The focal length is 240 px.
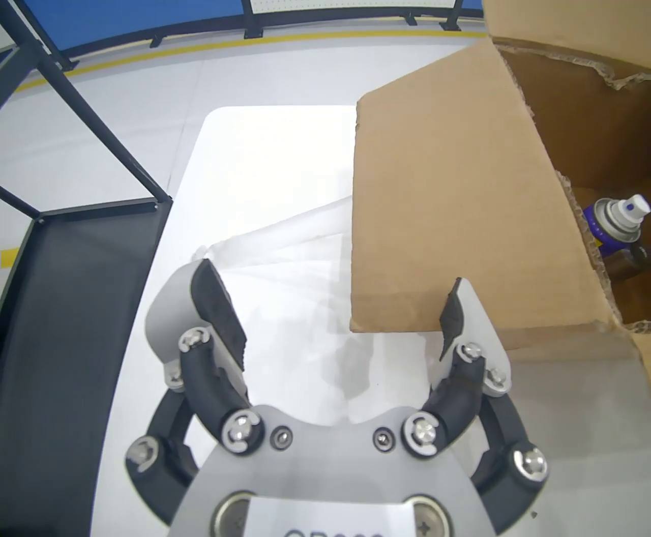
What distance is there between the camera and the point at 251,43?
1.64 meters

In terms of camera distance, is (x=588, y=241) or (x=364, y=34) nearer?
(x=588, y=241)

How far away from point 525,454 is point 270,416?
0.07 meters

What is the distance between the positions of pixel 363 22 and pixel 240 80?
107.3cm

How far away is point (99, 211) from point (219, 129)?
1.451ft

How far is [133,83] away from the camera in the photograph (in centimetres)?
149.2

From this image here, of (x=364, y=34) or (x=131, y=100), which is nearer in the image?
(x=131, y=100)

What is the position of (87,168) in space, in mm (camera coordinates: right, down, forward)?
(-1264, -524, 1181)

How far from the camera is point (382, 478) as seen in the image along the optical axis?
5.2cm

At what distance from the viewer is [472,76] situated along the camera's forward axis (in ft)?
0.57

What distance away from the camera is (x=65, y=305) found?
18.76 inches

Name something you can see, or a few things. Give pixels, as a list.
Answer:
- blue spray can (618,224)

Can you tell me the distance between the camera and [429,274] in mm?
142

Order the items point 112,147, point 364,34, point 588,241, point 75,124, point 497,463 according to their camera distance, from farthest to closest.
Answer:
point 364,34 > point 75,124 > point 112,147 > point 588,241 > point 497,463

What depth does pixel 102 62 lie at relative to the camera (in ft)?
5.34

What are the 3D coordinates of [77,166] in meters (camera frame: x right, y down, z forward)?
(-1.339, -0.542, 1.188)

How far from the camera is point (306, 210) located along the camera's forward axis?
0.31 meters

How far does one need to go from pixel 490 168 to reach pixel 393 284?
0.09 m
